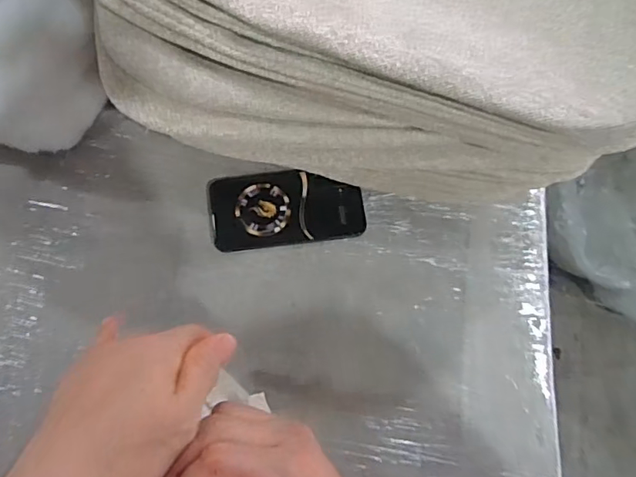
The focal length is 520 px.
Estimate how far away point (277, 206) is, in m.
0.563
